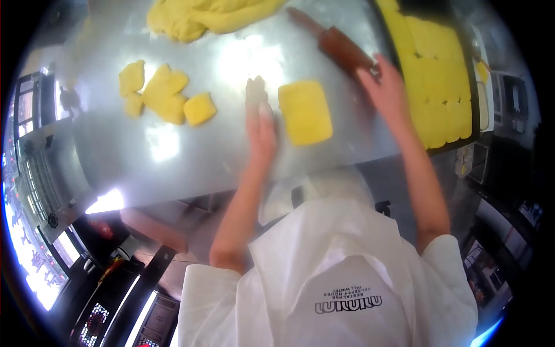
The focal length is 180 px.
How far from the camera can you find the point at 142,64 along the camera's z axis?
33.5cm

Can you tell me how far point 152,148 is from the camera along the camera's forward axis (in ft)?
1.422

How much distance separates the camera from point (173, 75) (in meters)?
0.353

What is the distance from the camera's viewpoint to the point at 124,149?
0.440 meters

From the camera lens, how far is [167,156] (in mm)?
452

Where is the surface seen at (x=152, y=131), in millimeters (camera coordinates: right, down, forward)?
(-342, -104, 405)

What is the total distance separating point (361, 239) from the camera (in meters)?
0.212

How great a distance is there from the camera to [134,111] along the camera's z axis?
37.7 cm

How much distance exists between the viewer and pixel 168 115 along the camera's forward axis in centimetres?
38.8

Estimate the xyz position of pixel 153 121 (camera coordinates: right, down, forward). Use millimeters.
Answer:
(-329, -131, 392)

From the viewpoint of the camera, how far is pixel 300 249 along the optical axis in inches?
8.45
